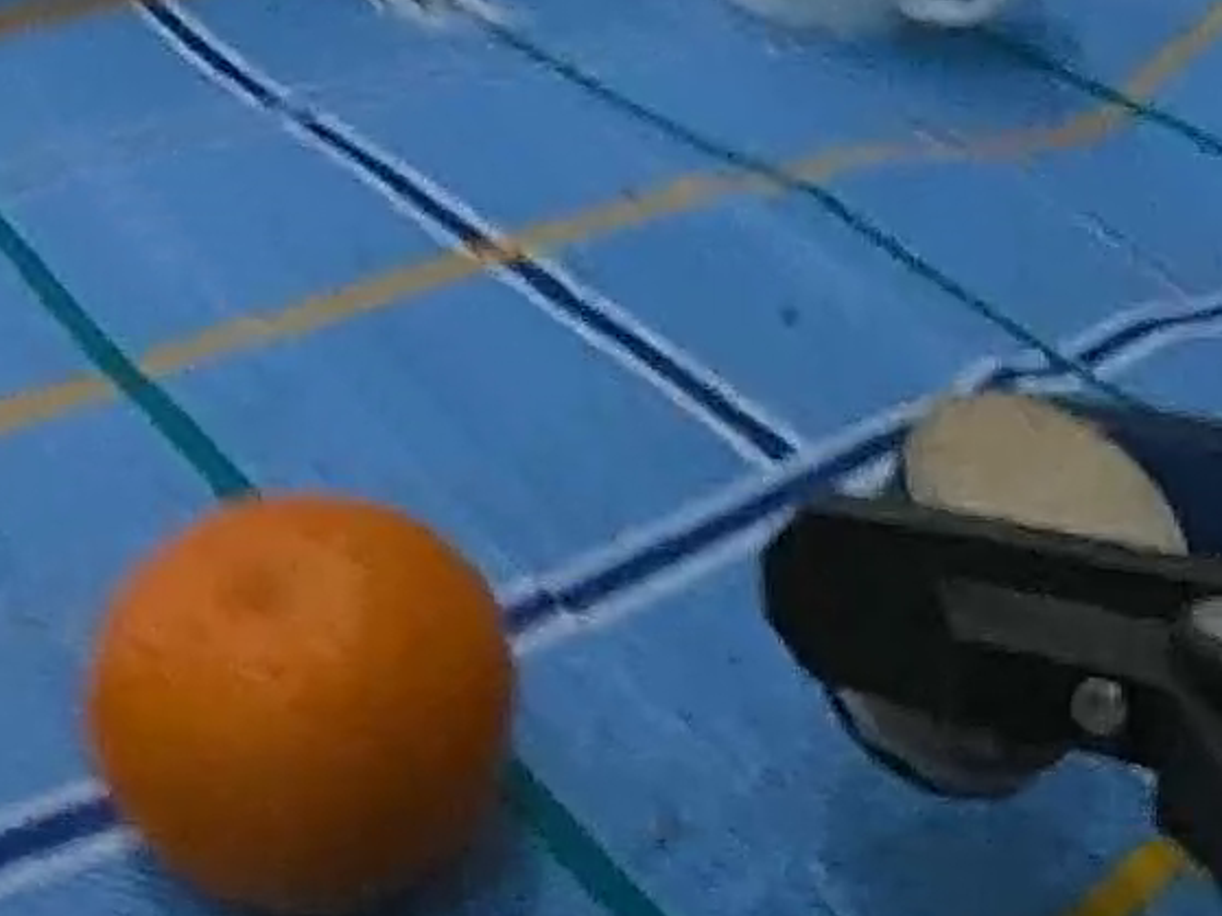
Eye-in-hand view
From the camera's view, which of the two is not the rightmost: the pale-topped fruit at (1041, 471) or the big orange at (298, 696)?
the big orange
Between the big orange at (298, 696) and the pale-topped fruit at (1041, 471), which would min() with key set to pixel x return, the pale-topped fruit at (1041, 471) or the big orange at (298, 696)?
the big orange
